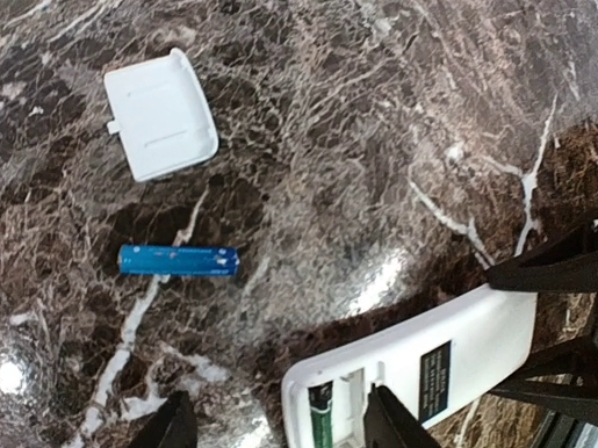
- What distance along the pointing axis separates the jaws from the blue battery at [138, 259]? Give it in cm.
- Roughly 4.9 cm
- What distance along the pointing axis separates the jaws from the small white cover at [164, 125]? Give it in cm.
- Roughly 8.8 cm
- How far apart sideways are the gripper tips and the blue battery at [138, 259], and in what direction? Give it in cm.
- Left: 4.9 cm
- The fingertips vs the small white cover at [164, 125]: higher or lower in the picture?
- Lower
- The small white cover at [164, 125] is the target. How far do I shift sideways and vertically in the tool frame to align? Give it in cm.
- Left: 4.6 cm, up: 5.1 cm
